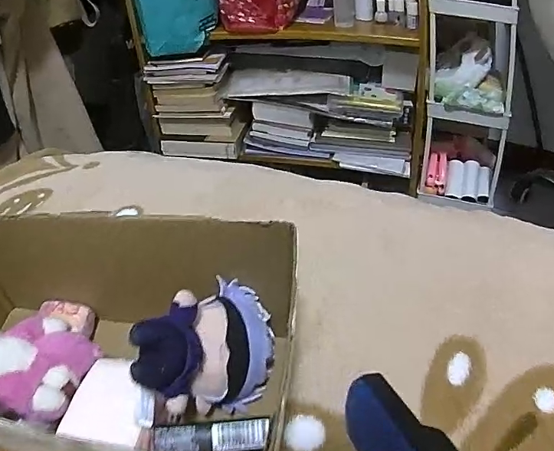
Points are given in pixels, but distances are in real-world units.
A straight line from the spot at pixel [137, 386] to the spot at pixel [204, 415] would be 49 mm long.
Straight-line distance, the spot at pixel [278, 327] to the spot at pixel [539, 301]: 240 mm.
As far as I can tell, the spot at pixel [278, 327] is 328 mm from the camera.
